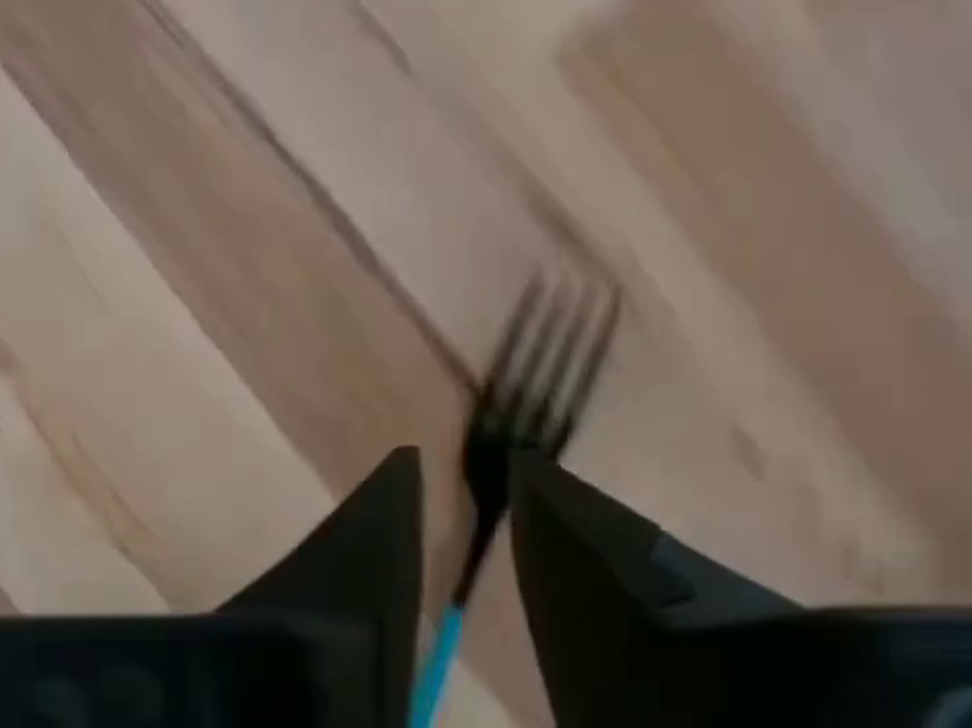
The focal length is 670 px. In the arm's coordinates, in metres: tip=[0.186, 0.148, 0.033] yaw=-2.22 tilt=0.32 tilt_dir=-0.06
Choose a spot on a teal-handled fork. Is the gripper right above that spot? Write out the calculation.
Teal-handled fork: at (531, 389)
Going straight down, the gripper lands at: (491, 422)
Gap right in the picture ≈ 0.009 m
Gap up in the picture ≈ 0.007 m
Picture right, in the arm's axes = (cos(yaw), sin(yaw)) = (cos(-2.22), sin(-2.22)) = (-0.605, -0.797)
Picture up, in the arm's axes = (-sin(yaw), cos(yaw)) = (0.797, -0.605)
Move = gap right × picture right + gap up × picture up = 0.009 × (-0.605, -0.797) + 0.007 × (0.797, -0.605) = (0.000, -0.011) m
Target = tip + move = (0.186, 0.148) + (0.000, -0.011) = (0.186, 0.137) m
Length of the move = √(0.000² + (-0.011)²) = 0.011 m
Lined up (within 0.02 m)? 0.011 < 0.02, so yes
